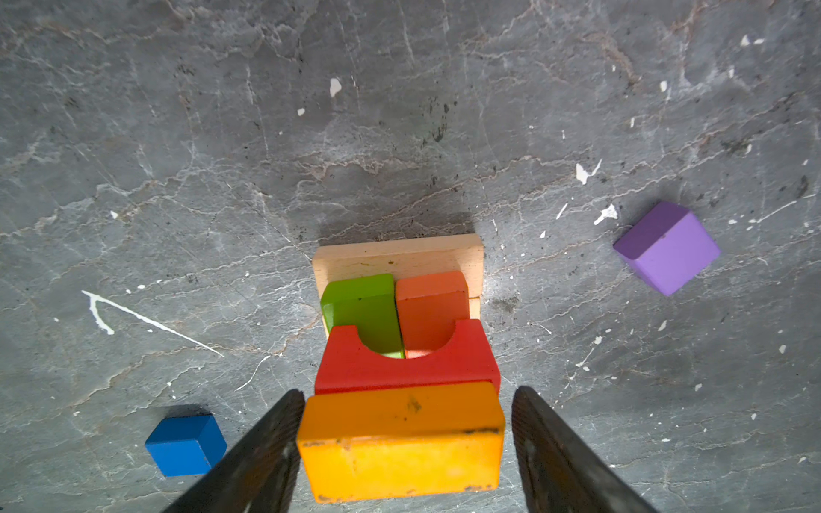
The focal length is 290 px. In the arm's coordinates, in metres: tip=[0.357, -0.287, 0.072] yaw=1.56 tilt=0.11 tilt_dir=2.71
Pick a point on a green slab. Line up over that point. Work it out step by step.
Green slab: pixel (357, 302)
Where the gripper would land: (408, 408)
Gap right in the picture ≈ -0.018 m
Gap up in the picture ≈ 0.020 m
Picture right, in the arm's axes = (cos(yaw), sin(yaw)) = (cos(1.56), sin(1.56)) = (0.011, 1.000)
Picture up, in the arm's axes = (-sin(yaw), cos(yaw)) = (-1.000, 0.011)
Move = gap right × picture right + gap up × picture up = -0.018 × (0.011, 1.000) + 0.020 × (-1.000, 0.011) = (-0.020, -0.018) m
Goal = tip + move = (0.357, -0.287) + (-0.020, -0.018) = (0.337, -0.305) m
Distance to move = √((-0.020)² + (-0.018)²) = 0.027 m
Lined up to begin with (within 0.02 m)? 0.027 ≥ 0.02, so no
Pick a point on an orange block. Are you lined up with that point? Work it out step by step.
Orange block: pixel (431, 296)
Where the gripper would land: (408, 408)
Gap right in the picture ≈ 0.011 m
Gap up in the picture ≈ 0.021 m
Picture right, in the arm's axes = (cos(yaw), sin(yaw)) = (cos(1.56), sin(1.56)) = (0.011, 1.000)
Picture up, in the arm's axes = (-sin(yaw), cos(yaw)) = (-1.000, 0.011)
Move = gap right × picture right + gap up × picture up = 0.011 × (0.011, 1.000) + 0.021 × (-1.000, 0.011) = (-0.021, 0.011) m
Goal = tip + move = (0.357, -0.287) + (-0.021, 0.011) = (0.336, -0.276) m
Distance to move = √((-0.021)² + 0.011²) = 0.024 m
Lined up (within 0.02 m)? 0.024 ≥ 0.02, so no
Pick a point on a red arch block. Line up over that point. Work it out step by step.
Red arch block: pixel (355, 369)
Where the gripper would land: (408, 408)
Gap right in the picture ≈ -0.017 m
Gap up in the picture ≈ 0.011 m
Picture right, in the arm's axes = (cos(yaw), sin(yaw)) = (cos(1.56), sin(1.56)) = (0.011, 1.000)
Picture up, in the arm's axes = (-sin(yaw), cos(yaw)) = (-1.000, 0.011)
Move = gap right × picture right + gap up × picture up = -0.017 × (0.011, 1.000) + 0.011 × (-1.000, 0.011) = (-0.011, -0.017) m
Goal = tip + move = (0.357, -0.287) + (-0.011, -0.017) = (0.346, -0.304) m
Distance to move = √((-0.011)² + (-0.017)²) = 0.02025 m
Lined up to begin with (within 0.02 m)? 0.02025 ≥ 0.02, so no
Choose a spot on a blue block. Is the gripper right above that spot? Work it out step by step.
Blue block: pixel (186, 446)
Where the gripper would land: (408, 408)
Gap right in the picture ≈ -0.123 m
Gap up in the picture ≈ -0.076 m
Picture right, in the arm's axes = (cos(yaw), sin(yaw)) = (cos(1.56), sin(1.56)) = (0.011, 1.000)
Picture up, in the arm's axes = (-sin(yaw), cos(yaw)) = (-1.000, 0.011)
Move = gap right × picture right + gap up × picture up = -0.123 × (0.011, 1.000) + (-0.076) × (-1.000, 0.011) = (0.075, -0.124) m
Goal = tip + move = (0.357, -0.287) + (0.075, -0.124) = (0.432, -0.411) m
Distance to move = √(0.075² + (-0.124)²) = 0.145 m
Lined up (within 0.02 m)? 0.145 ≥ 0.02, so no
